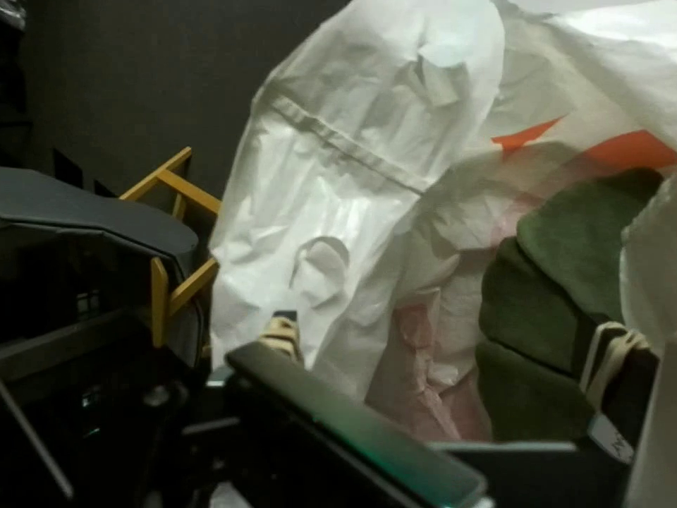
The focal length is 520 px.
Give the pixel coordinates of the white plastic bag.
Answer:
[373,140]

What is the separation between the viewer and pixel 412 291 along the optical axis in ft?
1.113

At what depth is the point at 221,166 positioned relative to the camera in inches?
88.84

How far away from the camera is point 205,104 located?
222.7 cm

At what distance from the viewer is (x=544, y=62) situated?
9.48 inches

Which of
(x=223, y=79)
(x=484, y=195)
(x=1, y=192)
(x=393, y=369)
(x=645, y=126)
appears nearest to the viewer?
(x=645, y=126)

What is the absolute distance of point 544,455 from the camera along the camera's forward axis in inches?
3.58

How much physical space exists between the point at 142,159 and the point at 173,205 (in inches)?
20.84

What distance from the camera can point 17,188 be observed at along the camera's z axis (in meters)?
1.616

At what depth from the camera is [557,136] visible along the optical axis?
0.842ft

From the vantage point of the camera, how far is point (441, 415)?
35.6cm

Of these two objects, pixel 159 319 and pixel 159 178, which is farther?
pixel 159 178

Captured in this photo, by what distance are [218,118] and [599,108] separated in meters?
2.109

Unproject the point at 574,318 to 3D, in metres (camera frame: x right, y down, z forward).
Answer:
(0.107, 0.029, 0.235)

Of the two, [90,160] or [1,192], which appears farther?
[90,160]

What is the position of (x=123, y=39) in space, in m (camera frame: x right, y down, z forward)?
(-1.052, -1.050, 2.549)

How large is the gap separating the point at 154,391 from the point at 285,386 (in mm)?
26

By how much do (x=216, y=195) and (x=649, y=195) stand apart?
7.283 ft
